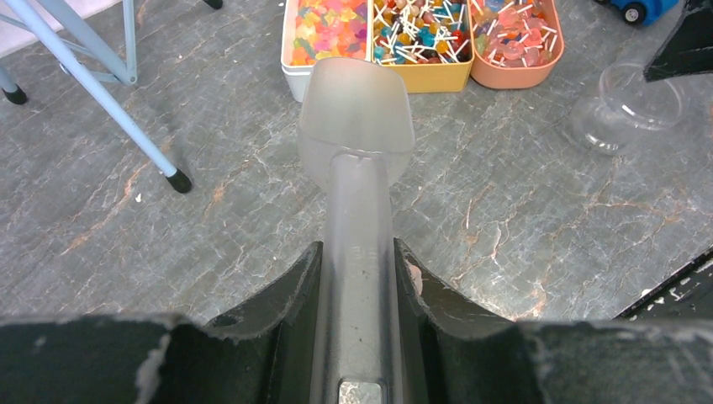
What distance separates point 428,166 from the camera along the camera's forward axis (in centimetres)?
41.2

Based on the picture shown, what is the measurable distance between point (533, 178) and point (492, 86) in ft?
0.399

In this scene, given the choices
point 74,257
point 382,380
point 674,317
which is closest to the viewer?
point 382,380

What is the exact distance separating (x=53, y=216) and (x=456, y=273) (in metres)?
0.465

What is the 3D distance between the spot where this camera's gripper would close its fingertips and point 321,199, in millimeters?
262

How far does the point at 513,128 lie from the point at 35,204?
0.572 m

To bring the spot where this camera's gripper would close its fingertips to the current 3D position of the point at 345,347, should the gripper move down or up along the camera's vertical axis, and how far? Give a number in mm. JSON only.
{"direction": "down", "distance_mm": 23}

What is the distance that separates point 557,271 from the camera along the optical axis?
1.194 ft

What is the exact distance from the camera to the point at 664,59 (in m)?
0.345

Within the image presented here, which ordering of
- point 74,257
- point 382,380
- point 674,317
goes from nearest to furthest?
point 382,380, point 674,317, point 74,257

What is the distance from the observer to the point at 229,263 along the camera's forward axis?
38.8 centimetres

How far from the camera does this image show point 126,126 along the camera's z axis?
35.3 cm

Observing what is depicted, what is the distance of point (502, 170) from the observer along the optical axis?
15.92 inches

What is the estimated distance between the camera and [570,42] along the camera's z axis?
18.01 inches

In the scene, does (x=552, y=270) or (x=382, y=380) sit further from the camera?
(x=552, y=270)

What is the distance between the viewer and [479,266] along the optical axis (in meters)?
0.371

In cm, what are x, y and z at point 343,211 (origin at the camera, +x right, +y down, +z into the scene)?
(-0.7, 0.3, 13.5)

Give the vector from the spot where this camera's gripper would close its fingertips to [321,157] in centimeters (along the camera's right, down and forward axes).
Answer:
(-1.6, -3.9, 1.5)

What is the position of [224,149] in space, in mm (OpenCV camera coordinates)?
(-166, -65, 437)

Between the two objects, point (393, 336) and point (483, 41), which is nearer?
point (393, 336)

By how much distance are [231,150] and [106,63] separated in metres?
0.172

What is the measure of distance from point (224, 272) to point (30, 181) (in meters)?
0.284

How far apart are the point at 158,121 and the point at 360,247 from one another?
0.437m

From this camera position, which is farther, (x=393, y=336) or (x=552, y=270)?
(x=552, y=270)

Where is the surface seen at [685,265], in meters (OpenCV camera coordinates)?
(0.322, 0.062, 0.358)

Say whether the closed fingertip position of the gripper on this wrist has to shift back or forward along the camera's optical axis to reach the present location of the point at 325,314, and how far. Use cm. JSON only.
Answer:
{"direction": "back", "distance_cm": 3.6}

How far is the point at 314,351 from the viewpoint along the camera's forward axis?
0.325ft
